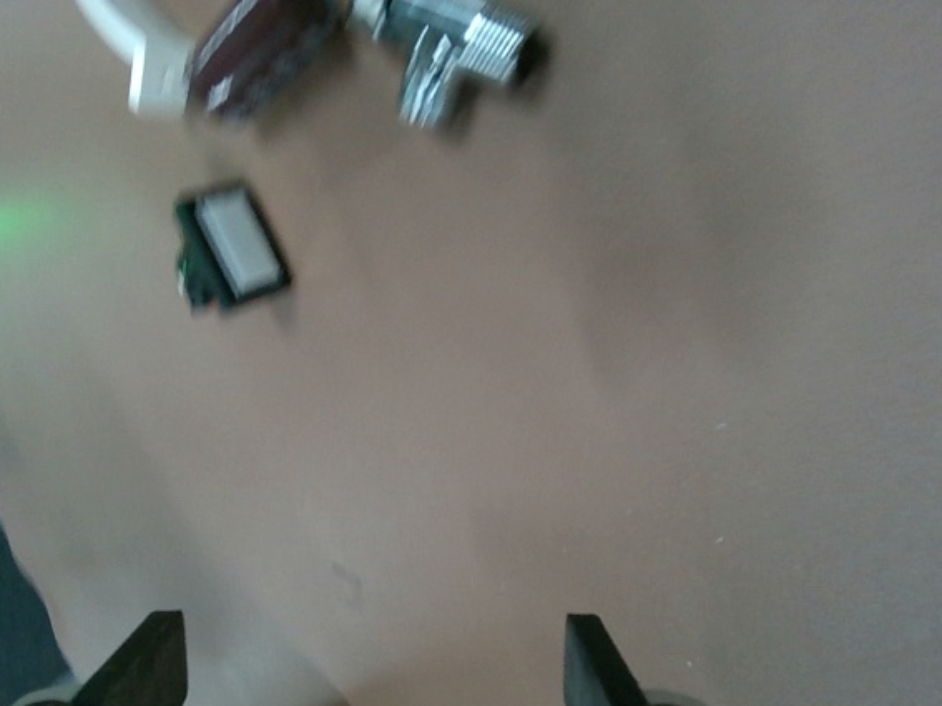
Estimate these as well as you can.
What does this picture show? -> It shows a few small items, including a metal T-shaped fitting, on a mostly bare brownish surface, with two dark gripper fingers at the bottom.
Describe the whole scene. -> A blurry view looks down on a plain, brownish surface that is mostly empty. Near the top left are a shiny metal T-shaped fitting, a dark reddish-brown item next to a curved white piece, and a small dark rectangular item with a pale grey panel. Two dark gripper fingers show along the bottom edge, and something dark sits in the lower left corner.
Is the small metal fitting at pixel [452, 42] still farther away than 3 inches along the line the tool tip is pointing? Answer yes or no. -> no
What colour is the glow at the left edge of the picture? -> Green
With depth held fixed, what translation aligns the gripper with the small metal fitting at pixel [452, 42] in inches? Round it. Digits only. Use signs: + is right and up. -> (1, 7)
